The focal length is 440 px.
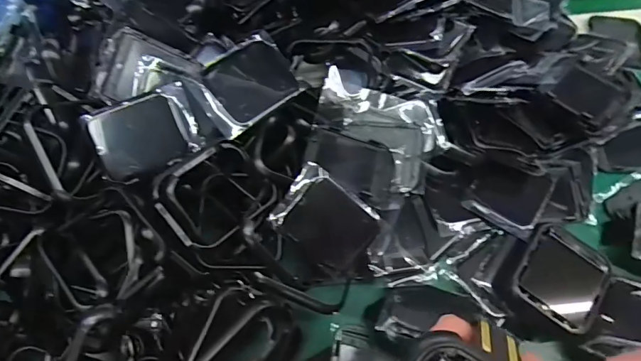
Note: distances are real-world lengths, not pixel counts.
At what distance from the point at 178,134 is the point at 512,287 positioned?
156mm

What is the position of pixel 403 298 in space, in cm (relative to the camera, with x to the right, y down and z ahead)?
(3.5, 5.1, 18.6)

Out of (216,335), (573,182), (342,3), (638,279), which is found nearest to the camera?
(216,335)

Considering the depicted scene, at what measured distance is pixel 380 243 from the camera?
0.629 ft

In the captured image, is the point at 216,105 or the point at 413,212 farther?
the point at 413,212

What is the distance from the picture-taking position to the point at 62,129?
18.5 centimetres

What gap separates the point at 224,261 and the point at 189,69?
81 millimetres

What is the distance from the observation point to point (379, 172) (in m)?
0.200

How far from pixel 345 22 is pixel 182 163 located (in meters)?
0.129

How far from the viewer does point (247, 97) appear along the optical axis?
0.184 meters

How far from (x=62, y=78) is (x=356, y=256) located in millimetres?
150

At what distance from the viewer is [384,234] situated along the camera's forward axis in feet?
0.631

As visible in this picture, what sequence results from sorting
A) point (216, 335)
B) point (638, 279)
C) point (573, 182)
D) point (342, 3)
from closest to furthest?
point (216, 335) → point (638, 279) → point (573, 182) → point (342, 3)

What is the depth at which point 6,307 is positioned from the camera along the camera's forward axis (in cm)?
17.2

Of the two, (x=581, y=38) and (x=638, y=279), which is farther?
(x=581, y=38)

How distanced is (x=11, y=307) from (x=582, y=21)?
33.9 cm

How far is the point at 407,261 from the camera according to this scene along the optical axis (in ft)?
0.635

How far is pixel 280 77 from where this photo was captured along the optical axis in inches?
7.53

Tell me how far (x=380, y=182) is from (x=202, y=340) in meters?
0.099

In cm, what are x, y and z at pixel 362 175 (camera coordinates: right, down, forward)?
(1.9, -0.2, 19.6)

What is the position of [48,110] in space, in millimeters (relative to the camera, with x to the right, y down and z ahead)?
(-116, -30, 185)

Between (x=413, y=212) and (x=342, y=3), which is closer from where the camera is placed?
(x=413, y=212)

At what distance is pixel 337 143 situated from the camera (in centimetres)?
20.2
